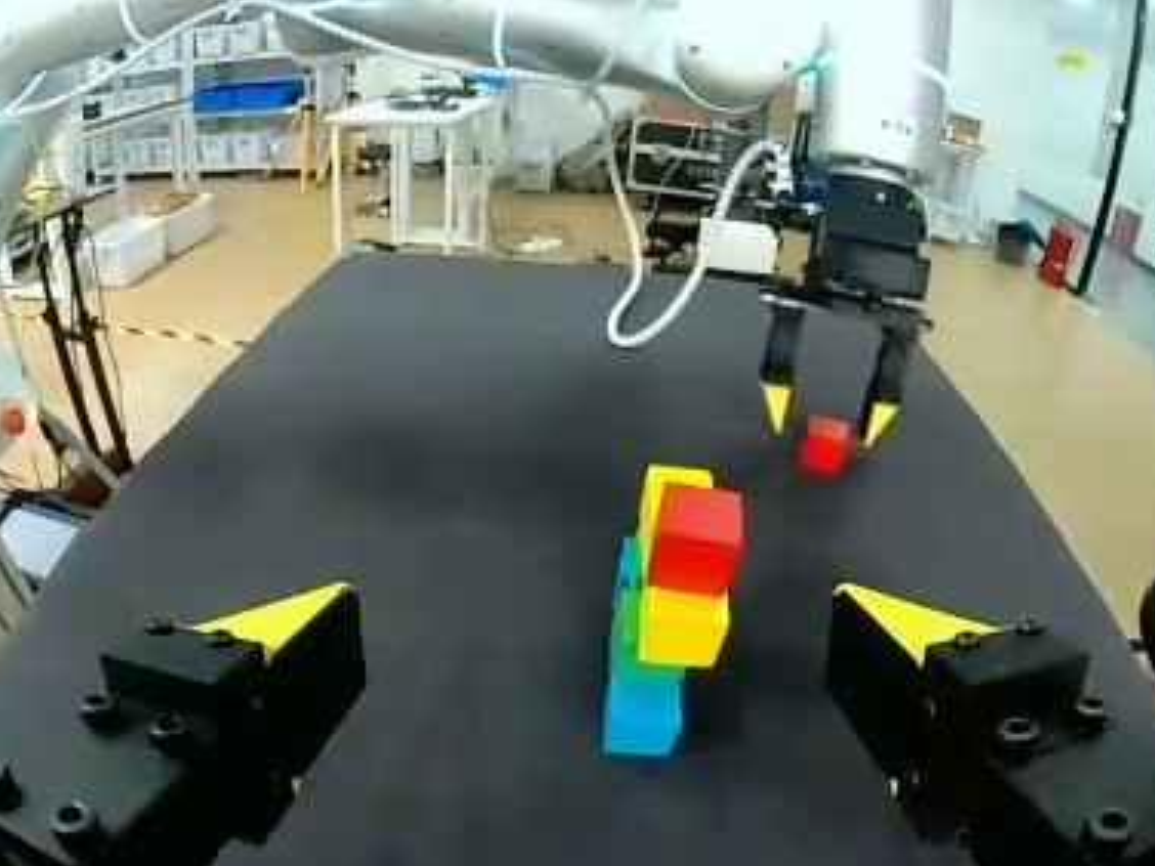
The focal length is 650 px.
Check whether the width of the red cube near x=698, y=529 is under 19 millimetres.
Options: Yes | No
=> No
From the camera, how far is the placed yellow cube near x=683, y=628?
Options: 226 millimetres | 362 millimetres | 141 millimetres
=> 226 millimetres
Estimate depth: the red cube near x=698, y=529.
Options: 131 millimetres | 222 millimetres | 376 millimetres
=> 222 millimetres
